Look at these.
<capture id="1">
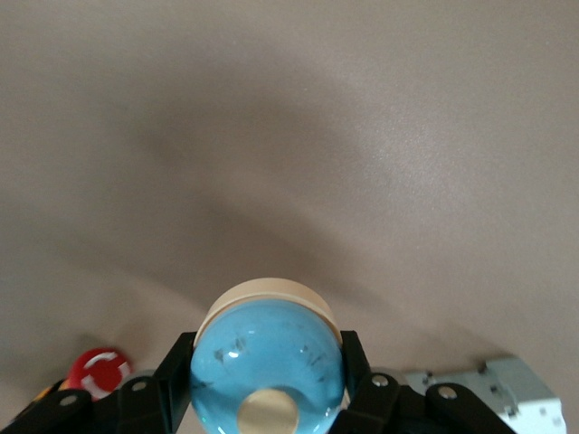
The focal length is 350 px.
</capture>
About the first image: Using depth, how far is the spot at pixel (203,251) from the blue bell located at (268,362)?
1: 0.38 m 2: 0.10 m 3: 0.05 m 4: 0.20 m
2: 0.10 m
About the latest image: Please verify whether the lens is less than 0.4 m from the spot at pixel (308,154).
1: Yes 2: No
1: Yes
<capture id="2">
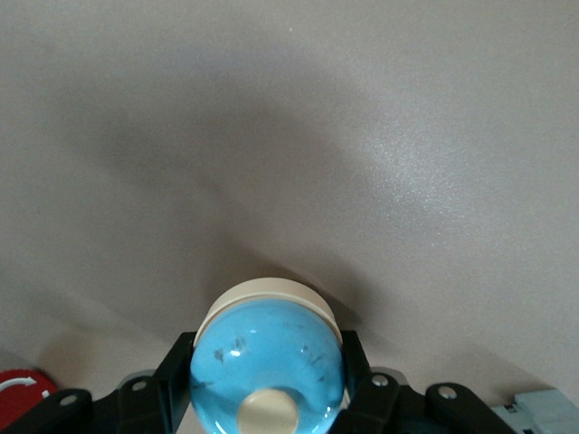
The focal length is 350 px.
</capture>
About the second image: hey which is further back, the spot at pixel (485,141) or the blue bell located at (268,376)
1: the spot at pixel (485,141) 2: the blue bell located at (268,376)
1: the spot at pixel (485,141)
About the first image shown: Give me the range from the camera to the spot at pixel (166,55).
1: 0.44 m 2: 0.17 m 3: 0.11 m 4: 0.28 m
2: 0.17 m
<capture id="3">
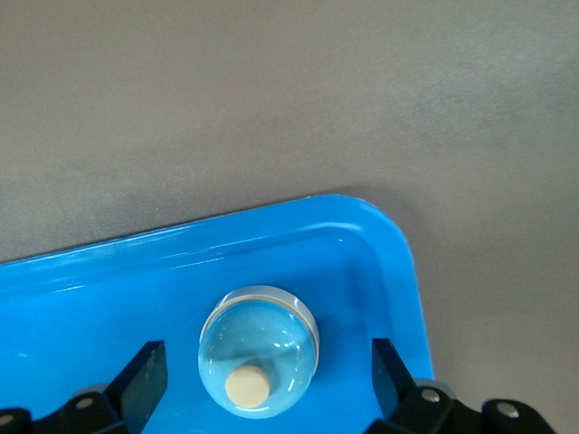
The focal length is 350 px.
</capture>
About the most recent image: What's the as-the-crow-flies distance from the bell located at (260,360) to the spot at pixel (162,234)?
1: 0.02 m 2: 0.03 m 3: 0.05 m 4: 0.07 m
4: 0.07 m
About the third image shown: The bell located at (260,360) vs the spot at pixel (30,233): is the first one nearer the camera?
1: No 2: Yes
2: Yes
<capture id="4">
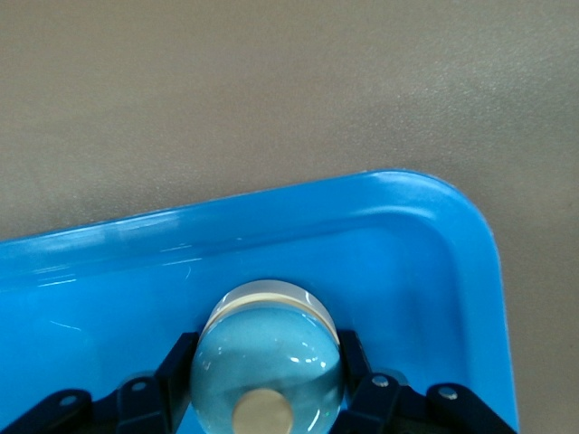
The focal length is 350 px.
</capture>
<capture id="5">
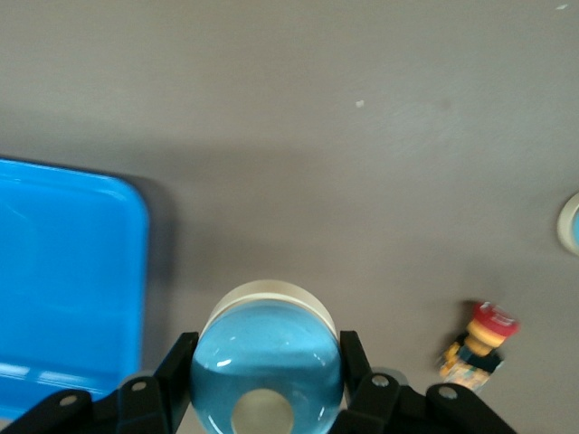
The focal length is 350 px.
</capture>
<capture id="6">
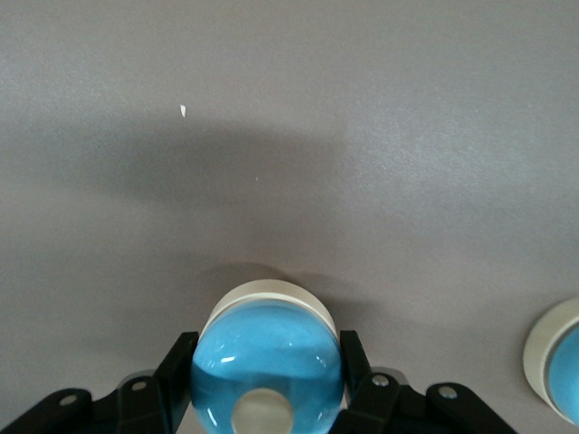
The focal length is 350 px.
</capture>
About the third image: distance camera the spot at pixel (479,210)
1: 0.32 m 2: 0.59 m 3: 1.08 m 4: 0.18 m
4: 0.18 m
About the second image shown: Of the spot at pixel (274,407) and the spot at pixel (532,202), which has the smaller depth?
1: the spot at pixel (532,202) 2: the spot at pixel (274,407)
2: the spot at pixel (274,407)
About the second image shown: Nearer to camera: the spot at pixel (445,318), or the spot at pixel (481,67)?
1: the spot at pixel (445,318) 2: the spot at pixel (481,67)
2: the spot at pixel (481,67)
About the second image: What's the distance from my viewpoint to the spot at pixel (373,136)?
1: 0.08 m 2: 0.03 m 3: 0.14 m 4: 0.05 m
3: 0.14 m
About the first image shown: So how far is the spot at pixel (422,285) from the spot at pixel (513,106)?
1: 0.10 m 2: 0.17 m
1: 0.10 m
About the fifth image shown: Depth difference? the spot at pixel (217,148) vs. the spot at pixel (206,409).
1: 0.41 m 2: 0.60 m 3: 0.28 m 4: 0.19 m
4: 0.19 m
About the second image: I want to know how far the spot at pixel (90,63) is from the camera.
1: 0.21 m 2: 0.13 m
2: 0.13 m
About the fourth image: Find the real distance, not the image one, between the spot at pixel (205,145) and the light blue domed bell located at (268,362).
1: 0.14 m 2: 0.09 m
2: 0.09 m
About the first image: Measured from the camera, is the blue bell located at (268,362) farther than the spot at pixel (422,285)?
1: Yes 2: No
2: No
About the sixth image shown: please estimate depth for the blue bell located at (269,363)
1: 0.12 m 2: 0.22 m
1: 0.12 m
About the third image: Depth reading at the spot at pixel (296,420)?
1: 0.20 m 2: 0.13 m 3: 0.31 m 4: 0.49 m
1: 0.20 m
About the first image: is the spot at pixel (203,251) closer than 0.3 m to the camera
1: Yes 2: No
1: Yes
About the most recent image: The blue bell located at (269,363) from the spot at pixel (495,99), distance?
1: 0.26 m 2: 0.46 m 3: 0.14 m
3: 0.14 m
